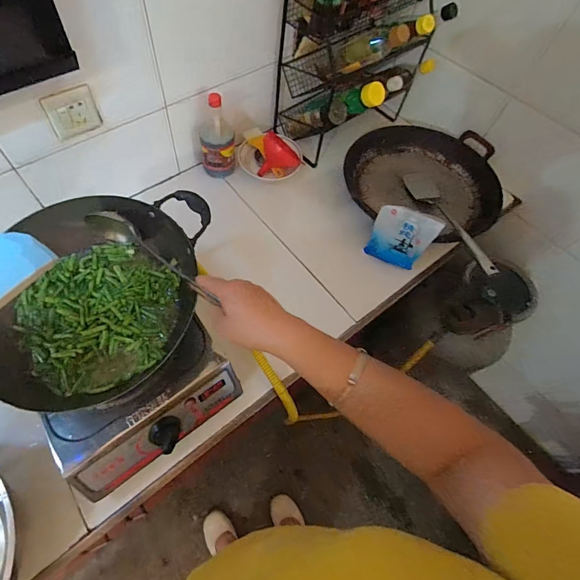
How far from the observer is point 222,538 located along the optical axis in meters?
1.198

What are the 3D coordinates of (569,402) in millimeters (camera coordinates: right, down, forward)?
(880, 351, 1291)

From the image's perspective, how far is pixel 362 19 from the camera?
0.795m

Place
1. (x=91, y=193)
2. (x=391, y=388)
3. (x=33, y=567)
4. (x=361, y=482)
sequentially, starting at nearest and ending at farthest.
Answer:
(x=391, y=388), (x=33, y=567), (x=91, y=193), (x=361, y=482)

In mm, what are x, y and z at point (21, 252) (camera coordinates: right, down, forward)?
(-287, -40, 350)

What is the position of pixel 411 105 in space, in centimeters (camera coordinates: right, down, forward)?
(35.5, -55.3, 106.9)

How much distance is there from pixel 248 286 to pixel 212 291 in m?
0.046

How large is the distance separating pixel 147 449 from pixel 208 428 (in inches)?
4.46

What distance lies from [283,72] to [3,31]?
2.035 feet

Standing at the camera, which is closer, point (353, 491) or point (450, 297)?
point (450, 297)

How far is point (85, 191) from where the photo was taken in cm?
79.2

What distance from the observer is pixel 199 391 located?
607 millimetres

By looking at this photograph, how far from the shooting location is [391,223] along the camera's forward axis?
0.780m

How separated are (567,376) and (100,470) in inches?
56.02

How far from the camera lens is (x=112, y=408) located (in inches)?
22.27

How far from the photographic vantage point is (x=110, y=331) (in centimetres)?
54.8

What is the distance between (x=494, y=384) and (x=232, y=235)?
1.157 meters

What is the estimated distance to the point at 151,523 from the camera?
4.038 ft

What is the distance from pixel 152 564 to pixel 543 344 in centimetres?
144.2

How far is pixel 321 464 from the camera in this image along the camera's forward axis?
1291mm

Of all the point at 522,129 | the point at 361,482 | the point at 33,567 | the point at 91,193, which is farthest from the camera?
the point at 361,482

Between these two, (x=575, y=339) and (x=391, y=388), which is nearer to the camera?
(x=391, y=388)
